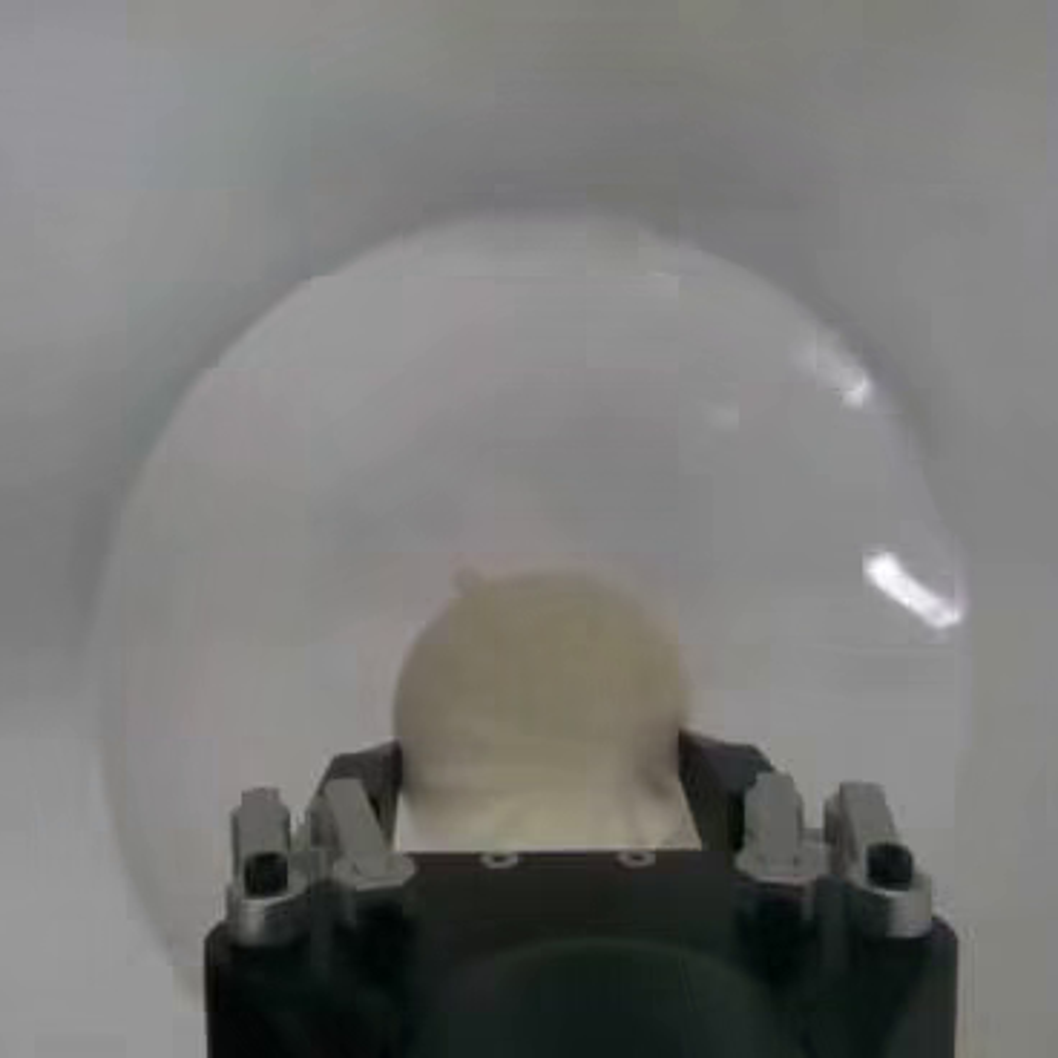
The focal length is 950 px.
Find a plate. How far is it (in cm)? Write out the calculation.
Pixel: (297, 518)
Edges: (97, 624), (953, 546)
Span in the image = √((953 − 97)² + (624 − 546)²) = 860 px
Real span ≈ 31.1 cm
Distance = focal length × real span / span in the image = 950 × 31.1 / 860 = 34.4 cm
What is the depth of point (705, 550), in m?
0.355
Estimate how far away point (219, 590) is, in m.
0.309
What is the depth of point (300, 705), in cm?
31.8
